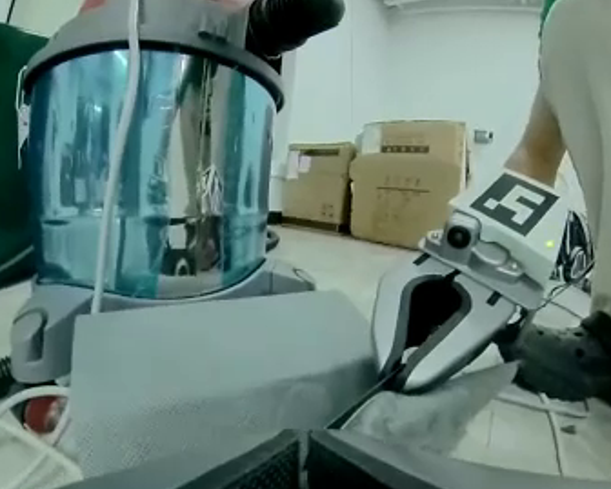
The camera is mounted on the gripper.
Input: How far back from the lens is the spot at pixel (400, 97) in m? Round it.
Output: 2.83
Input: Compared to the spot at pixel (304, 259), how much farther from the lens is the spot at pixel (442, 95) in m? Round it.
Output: 1.70
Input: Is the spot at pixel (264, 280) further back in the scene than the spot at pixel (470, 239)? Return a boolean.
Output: True
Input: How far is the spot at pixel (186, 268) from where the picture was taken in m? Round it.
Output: 0.24
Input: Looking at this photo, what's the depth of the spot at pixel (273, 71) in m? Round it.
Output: 0.28
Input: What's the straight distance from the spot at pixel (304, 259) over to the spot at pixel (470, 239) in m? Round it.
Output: 0.73
